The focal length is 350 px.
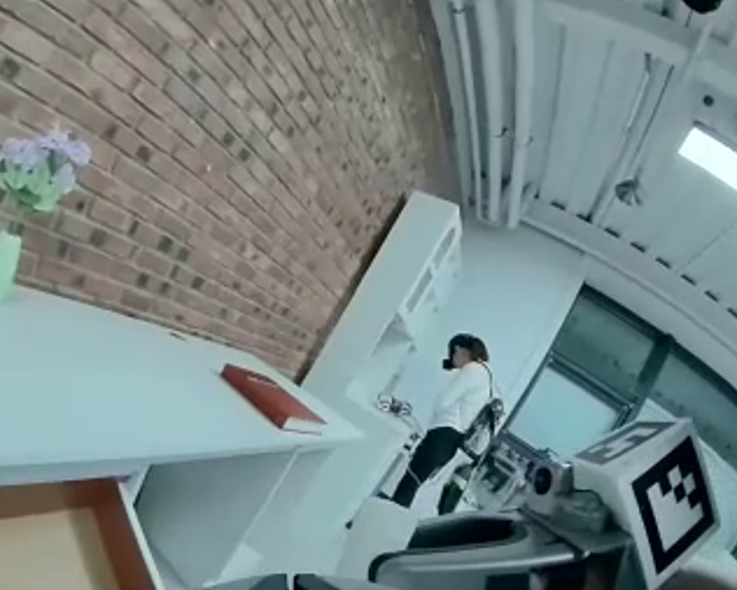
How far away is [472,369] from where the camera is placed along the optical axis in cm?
218.0

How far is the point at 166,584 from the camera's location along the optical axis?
80.3 cm

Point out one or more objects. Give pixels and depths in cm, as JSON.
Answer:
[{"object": "person", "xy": [462, 374], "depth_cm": 218.3}]

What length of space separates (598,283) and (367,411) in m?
2.741

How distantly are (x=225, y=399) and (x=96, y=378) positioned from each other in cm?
31.5

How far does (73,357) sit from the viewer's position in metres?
0.461

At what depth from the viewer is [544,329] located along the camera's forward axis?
311.7cm

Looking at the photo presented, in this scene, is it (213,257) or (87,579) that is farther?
(213,257)

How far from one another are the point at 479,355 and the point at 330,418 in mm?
1420

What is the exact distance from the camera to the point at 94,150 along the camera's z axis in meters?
0.708

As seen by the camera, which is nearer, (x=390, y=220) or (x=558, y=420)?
(x=390, y=220)

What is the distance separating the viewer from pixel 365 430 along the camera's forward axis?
72.43 inches

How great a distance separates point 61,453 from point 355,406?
1.732 m

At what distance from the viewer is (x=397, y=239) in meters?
2.156

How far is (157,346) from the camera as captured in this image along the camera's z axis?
81.4cm

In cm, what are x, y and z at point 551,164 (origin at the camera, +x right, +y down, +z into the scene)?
(150.3, -111.8, 293.9)

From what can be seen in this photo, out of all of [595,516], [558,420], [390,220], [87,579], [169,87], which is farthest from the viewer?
[558,420]

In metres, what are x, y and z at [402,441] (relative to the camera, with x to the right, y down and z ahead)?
(0.234, 0.885, 2.054)
